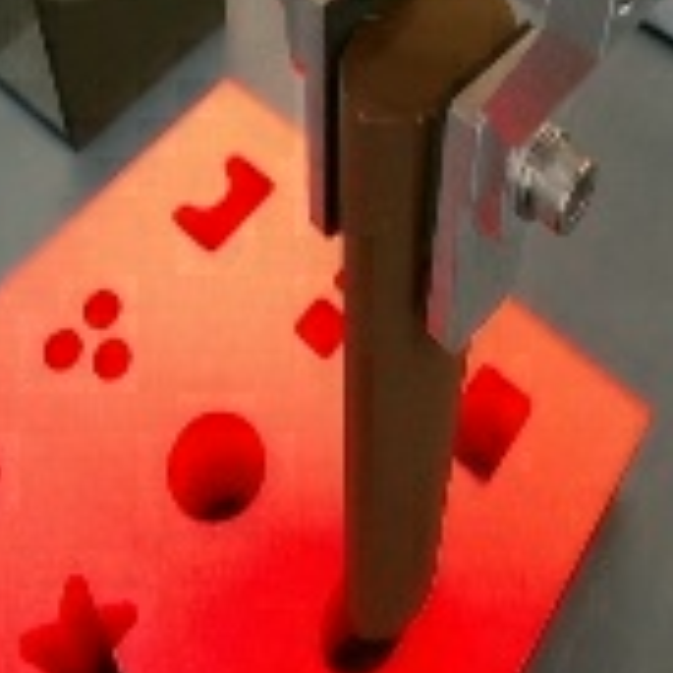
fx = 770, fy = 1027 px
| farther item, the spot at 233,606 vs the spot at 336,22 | spot at 233,606 |
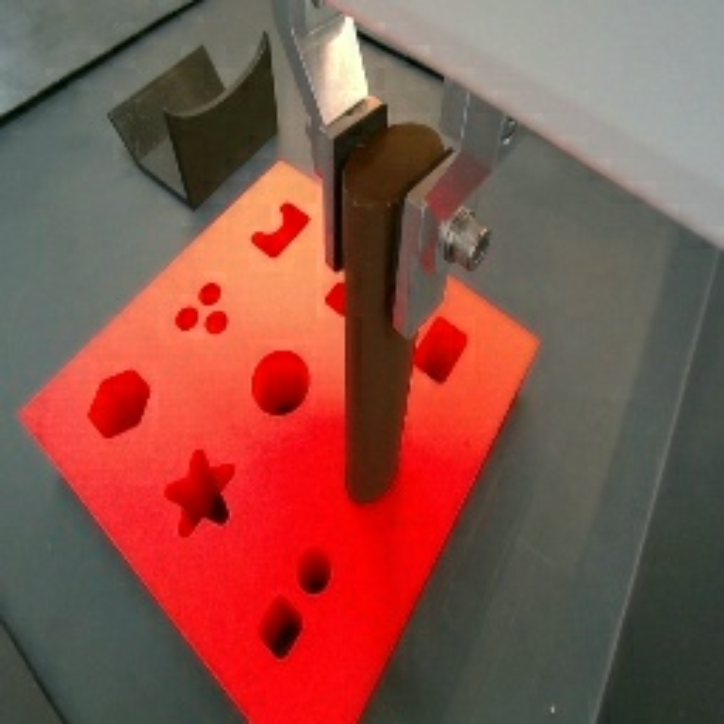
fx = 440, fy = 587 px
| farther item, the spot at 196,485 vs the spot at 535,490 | spot at 535,490 |
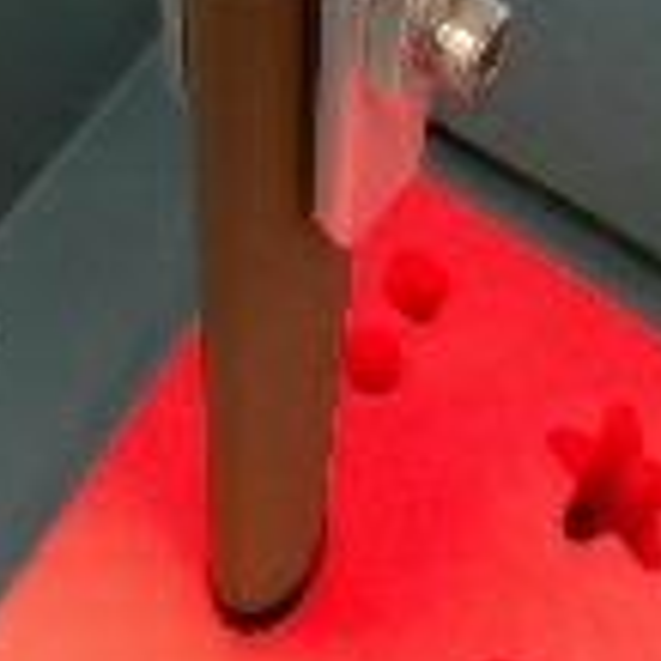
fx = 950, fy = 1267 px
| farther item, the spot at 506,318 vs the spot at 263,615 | spot at 506,318 |
